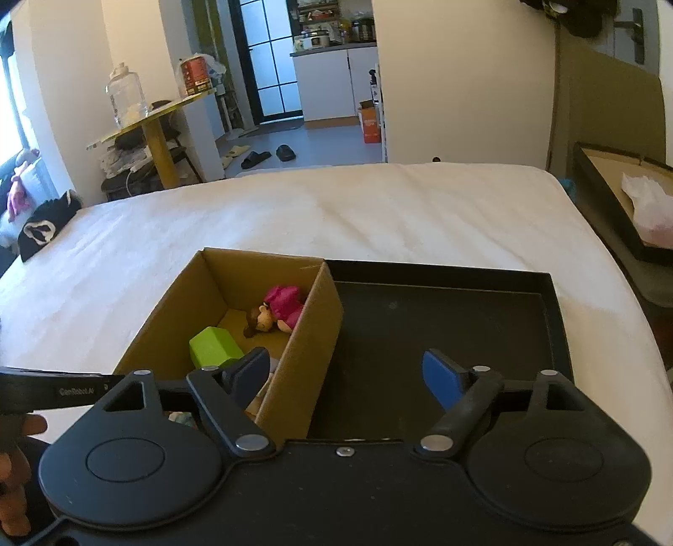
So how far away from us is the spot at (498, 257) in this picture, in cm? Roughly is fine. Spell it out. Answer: forty centimetres
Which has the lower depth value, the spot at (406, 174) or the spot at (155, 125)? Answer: the spot at (406, 174)
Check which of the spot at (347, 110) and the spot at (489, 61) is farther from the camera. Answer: the spot at (347, 110)
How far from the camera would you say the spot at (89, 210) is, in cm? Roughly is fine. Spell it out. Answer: eighty-five centimetres
